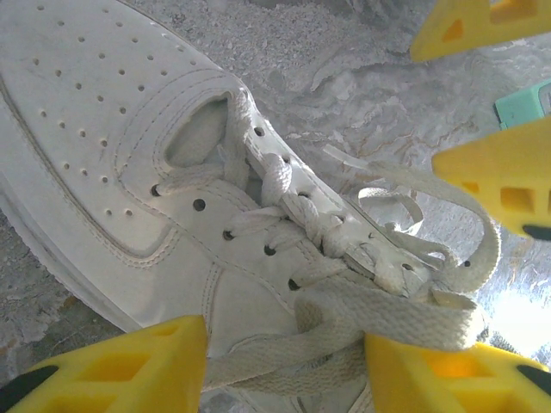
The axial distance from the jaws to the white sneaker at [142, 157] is 3 centimeters.
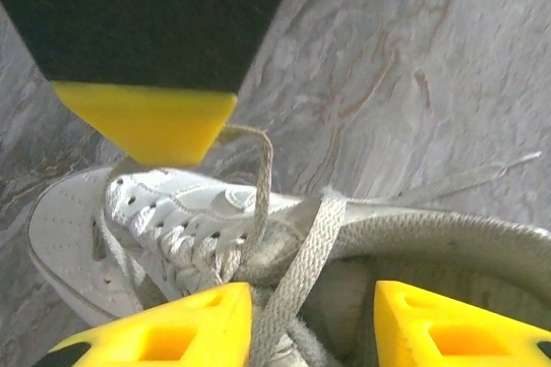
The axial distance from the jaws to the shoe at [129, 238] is 6 centimeters.
